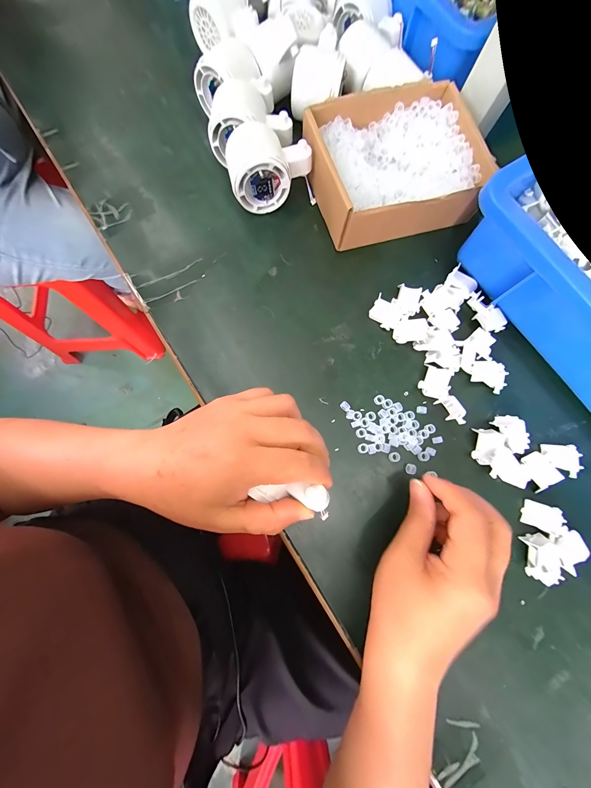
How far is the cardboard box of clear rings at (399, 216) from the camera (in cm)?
29.7
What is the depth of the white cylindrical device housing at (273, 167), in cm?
28.9
